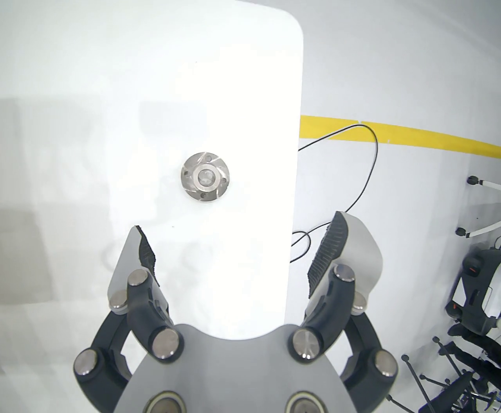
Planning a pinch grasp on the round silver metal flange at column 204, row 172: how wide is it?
5.6 centimeters
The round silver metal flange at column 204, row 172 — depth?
21.8 centimeters
